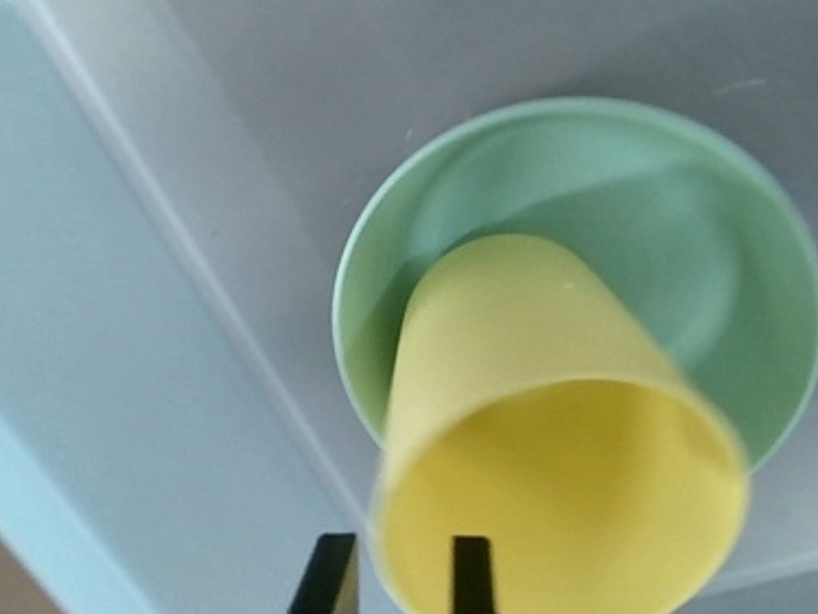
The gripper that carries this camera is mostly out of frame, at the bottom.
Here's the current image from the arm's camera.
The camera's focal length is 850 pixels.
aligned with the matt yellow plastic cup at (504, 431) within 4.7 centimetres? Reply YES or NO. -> YES
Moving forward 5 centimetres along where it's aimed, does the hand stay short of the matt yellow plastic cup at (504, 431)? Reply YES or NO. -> YES
